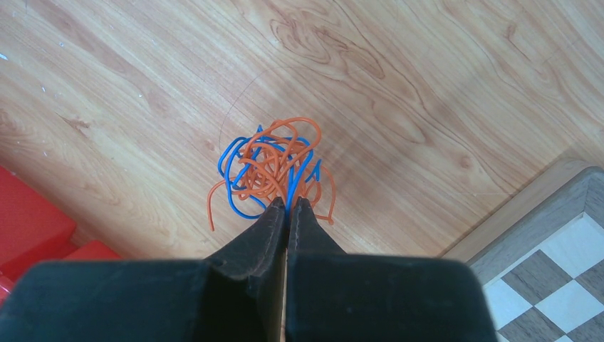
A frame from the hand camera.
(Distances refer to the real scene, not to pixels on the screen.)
the point at 195,16–the point at 580,132 distance:
0.262 m
viewer distance to the point at 195,16:
0.206 m
line length the point at 470,112 to the point at 390,253:
0.115 m
shallower of the point at 470,112 and the point at 116,132:
The point at 470,112
the point at 405,175 depth:
0.216 m
distance from camera to the point at 390,253:
0.235 m
the point at 294,179 depth:
0.140 m
the point at 580,132 depth value:
0.192 m
